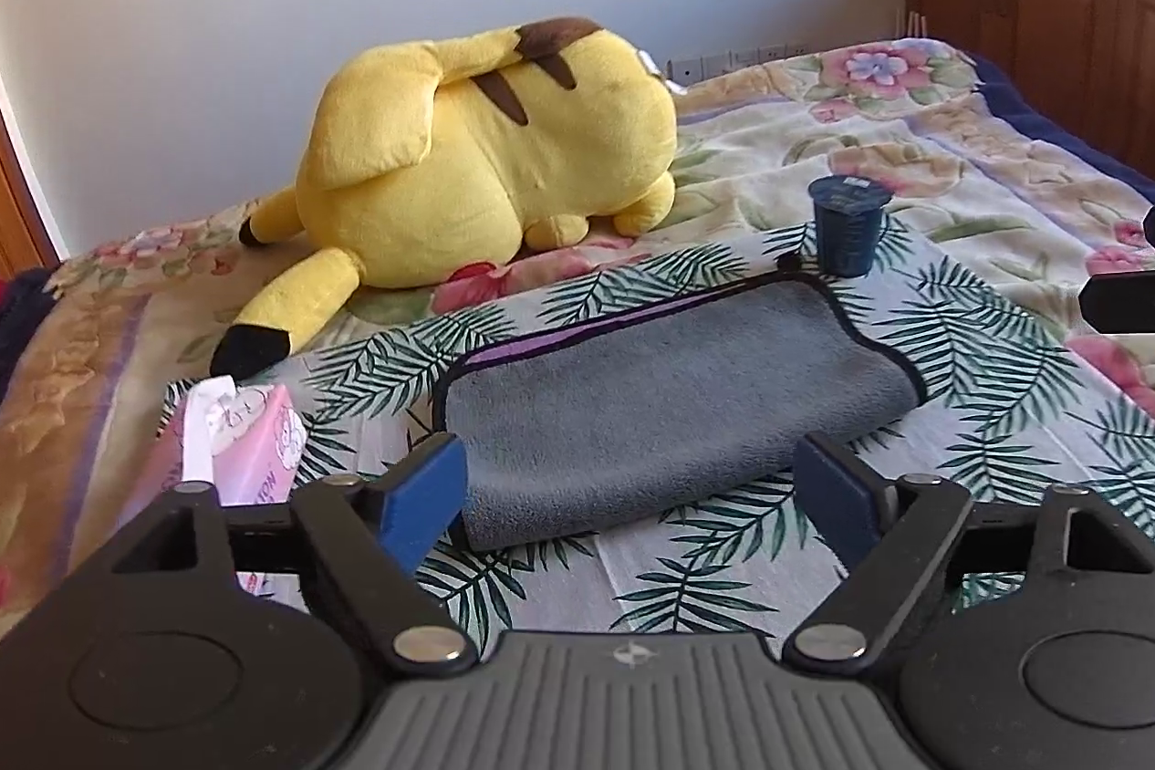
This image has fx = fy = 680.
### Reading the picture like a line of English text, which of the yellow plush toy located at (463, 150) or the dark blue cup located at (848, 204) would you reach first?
the yellow plush toy

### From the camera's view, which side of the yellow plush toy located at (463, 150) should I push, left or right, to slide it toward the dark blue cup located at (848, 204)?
left

